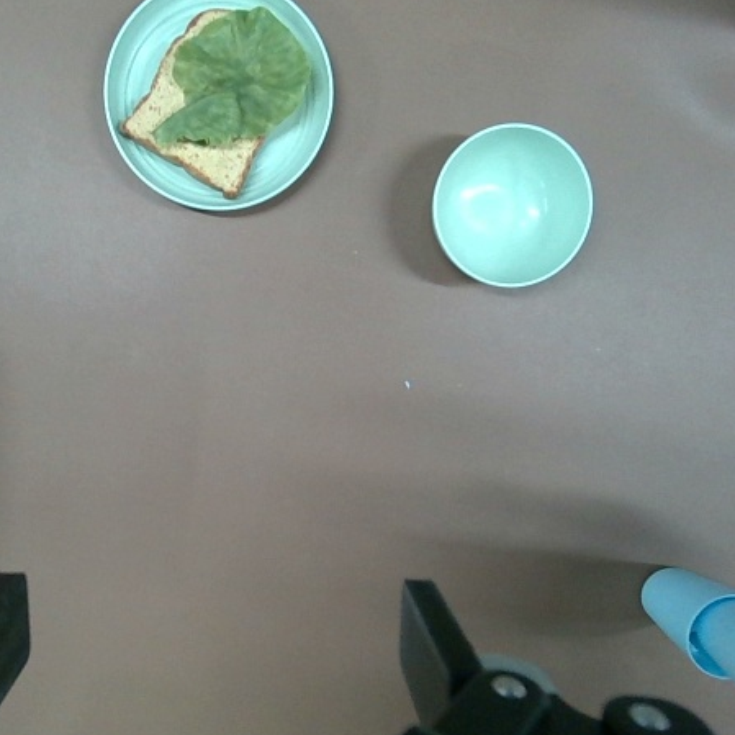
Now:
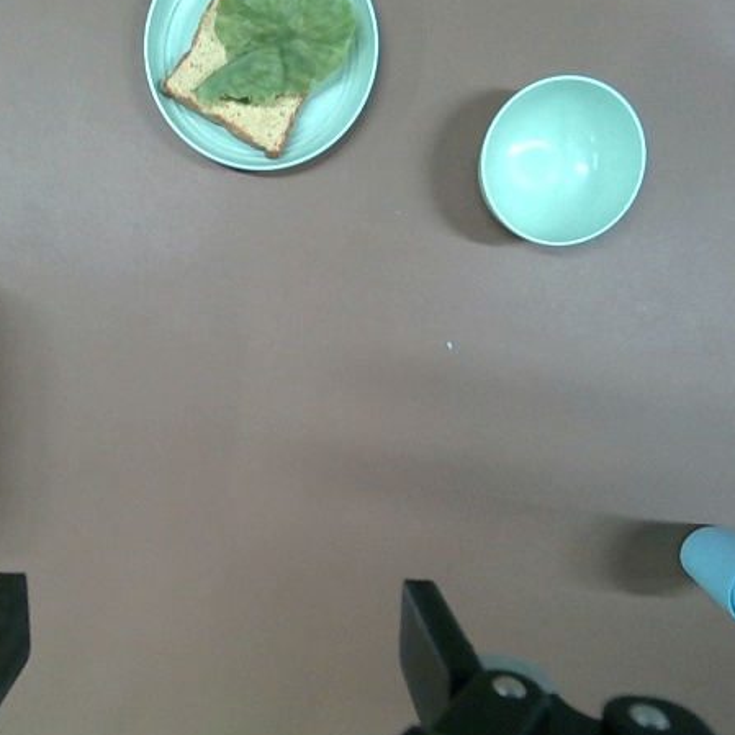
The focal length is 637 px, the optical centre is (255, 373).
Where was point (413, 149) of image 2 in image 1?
[369, 192]
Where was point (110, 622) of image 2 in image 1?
[63, 666]
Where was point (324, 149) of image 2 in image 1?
[282, 190]
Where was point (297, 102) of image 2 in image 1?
[254, 145]
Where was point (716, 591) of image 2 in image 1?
[675, 634]
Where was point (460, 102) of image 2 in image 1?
[415, 147]
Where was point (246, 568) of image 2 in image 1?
[203, 610]
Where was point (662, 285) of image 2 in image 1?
[615, 327]
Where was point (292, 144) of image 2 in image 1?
[249, 186]
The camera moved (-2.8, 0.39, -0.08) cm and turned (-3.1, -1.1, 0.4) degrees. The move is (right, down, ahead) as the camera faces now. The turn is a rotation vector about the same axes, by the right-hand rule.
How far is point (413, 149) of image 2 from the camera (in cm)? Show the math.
Same point in image 1: (369, 192)
Lens distortion: small
With the camera's turn undone = (369, 192) rotated by (3.1, 1.1, -0.4) degrees = (382, 153)
Shift in x = 382 - 413 = -31 px
Pixels from centre = 382 - 255 = 127 px
Depth = (focal length × move right - pixels from centre × move ahead) / shift = (637 × (-2.8) - 127 × (-0.08)) / (-31) = (-1783.6 - (-10.16)) / (-31) = -1773.44 / (-31) = 57.2 cm
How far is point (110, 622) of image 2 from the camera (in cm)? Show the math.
Same point in image 1: (63, 666)
Lens distortion: small
With the camera's turn undone = (63, 666) rotated by (3.1, 1.1, -0.4) degrees = (82, 625)
Shift in x = 82 - 110 = -28 px
Pixels from centre = 82 - 255 = -173 px
Depth = (focal length × move right - pixels from centre × move ahead) / shift = (637 × (-2.8) - (-173) × (-0.08)) / (-28) = (-1783.6 - 13.84) / (-28) = -1797.44 / (-28) = 64.2 cm
